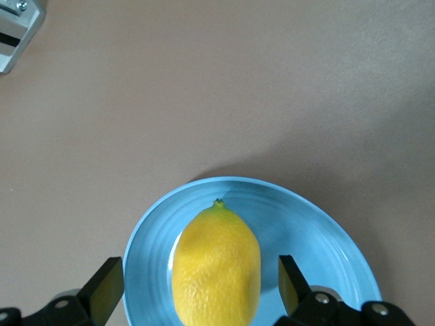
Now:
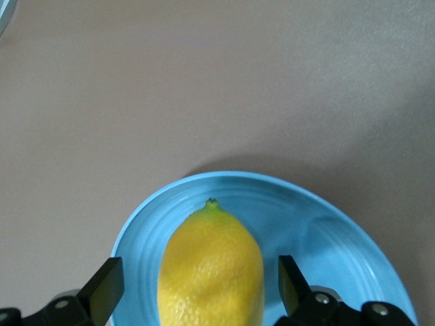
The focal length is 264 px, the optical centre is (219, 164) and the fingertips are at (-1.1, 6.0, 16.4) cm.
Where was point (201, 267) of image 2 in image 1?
[212, 255]
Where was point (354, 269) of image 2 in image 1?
[335, 262]
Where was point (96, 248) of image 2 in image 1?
[110, 239]
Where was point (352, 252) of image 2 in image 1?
[335, 248]
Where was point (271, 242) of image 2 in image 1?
[268, 238]
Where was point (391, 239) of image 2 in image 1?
[367, 238]
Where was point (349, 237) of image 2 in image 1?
[332, 235]
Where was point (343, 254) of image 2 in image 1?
[327, 249]
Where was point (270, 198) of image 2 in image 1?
[268, 201]
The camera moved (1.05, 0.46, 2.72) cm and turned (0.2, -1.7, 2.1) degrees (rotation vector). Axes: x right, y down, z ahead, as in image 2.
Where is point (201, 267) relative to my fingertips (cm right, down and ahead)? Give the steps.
Same point in image 1: (212, 255)
Lens distortion: small
Without the rotation = (212, 255) rotated by (-0.2, 1.7, -2.1) degrees = (223, 256)
Shift in x = 223 - 201 = 22 px
Pixels from centre = 223 - 219 = 4 px
Depth = (focal length * move right - pixels from centre * move ahead) / shift = (264 * 1.05 - 4 * 2.72) / 22 = (277.2 - 10.88) / 22 = 266.32 / 22 = 12.1 cm
Right of the camera = (x - centre x) * depth / focal length = (201 - 219) * 12.1 / 264 = -0.8 cm
Down from the camera = (y - centre y) * depth / focal length = (267 - 164) * 12.1 / 264 = 4.7 cm
Offset = (right, down, depth) - fingertips = (-0.8, 4.7, 12.1) - (-1.1, 6.0, 16.4) = (0.3, -1.3, -4.3) cm
Between the fingers? maybe
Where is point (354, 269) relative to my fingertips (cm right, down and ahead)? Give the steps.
Same point in image 1: (335, 262)
Lens distortion: small
Without the rotation = (335, 262) rotated by (-0.2, 1.7, -2.1) degrees = (348, 260)
Shift in y = 260 - 269 = -9 px, too small to triangulate
Depth ≈ 15.0 cm
Right of the camera ≈ 7.8 cm
Down from the camera ≈ 6.1 cm
Offset = (right, down, depth) - fingertips = (7.8, 6.1, 15.0) - (-1.1, 6.0, 16.4) = (8.9, 0.1, -1.4) cm
Between the fingers? no
